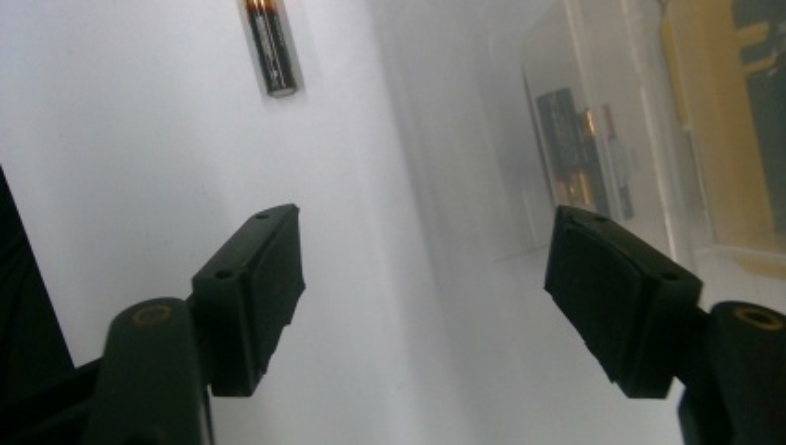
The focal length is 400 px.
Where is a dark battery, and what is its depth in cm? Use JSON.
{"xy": [282, 78], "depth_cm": 17.7}
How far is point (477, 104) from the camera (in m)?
0.197
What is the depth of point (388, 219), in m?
0.200
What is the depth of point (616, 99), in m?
0.201
